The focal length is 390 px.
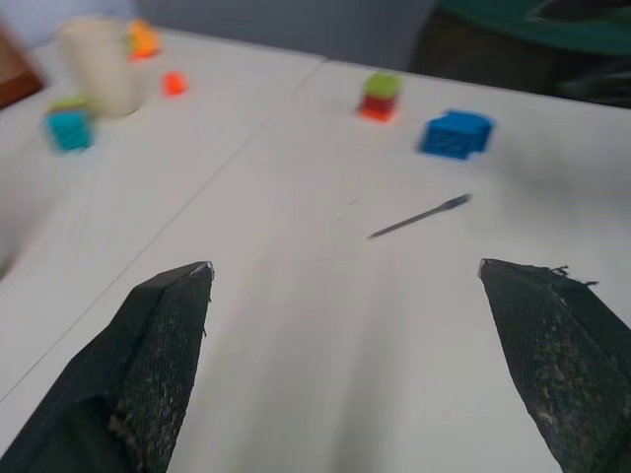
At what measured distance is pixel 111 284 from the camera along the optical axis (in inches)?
10.93

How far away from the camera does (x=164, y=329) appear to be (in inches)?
2.83

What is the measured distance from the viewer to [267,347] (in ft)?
0.782

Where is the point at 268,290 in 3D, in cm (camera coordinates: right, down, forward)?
(-3.2, 3.5, 26.9)

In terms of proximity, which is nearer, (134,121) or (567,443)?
(567,443)

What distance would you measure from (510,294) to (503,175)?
11.94 inches

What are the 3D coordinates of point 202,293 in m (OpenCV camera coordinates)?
(-0.028, 0.013, 0.096)

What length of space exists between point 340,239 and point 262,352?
0.355ft

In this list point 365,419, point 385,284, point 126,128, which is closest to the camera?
point 365,419

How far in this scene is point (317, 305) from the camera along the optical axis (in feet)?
0.849

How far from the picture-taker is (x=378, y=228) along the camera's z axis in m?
0.310

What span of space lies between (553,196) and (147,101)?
0.461 meters

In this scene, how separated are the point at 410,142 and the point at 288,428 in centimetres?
29.8

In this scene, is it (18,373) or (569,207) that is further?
(569,207)

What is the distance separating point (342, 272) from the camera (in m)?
0.278

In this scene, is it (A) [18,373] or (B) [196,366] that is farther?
(A) [18,373]

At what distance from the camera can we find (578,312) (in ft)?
0.224

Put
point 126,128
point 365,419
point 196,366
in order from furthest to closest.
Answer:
1. point 126,128
2. point 365,419
3. point 196,366

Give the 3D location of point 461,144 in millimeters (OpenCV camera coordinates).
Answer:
(136, -88, 360)

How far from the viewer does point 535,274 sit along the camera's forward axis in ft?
0.269

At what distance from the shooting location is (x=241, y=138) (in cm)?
41.5

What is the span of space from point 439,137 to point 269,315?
23.4 centimetres

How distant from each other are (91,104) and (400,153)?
0.335 meters
